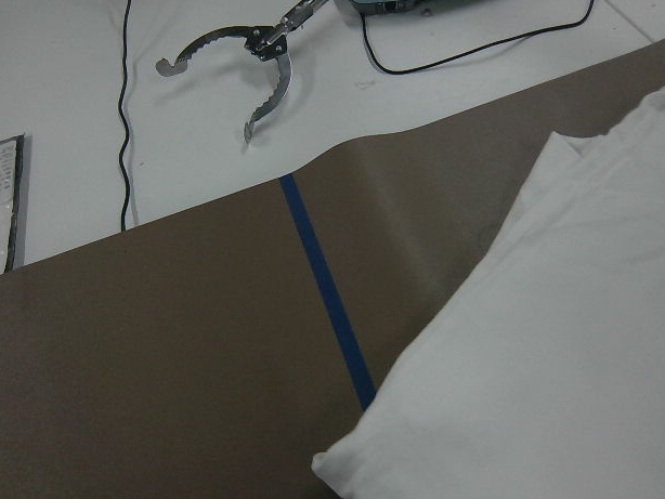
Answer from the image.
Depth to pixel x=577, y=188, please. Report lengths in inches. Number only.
12.6
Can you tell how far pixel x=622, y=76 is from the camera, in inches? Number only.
14.3
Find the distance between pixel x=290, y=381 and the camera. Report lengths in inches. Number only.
11.1
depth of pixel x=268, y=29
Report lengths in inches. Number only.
22.3
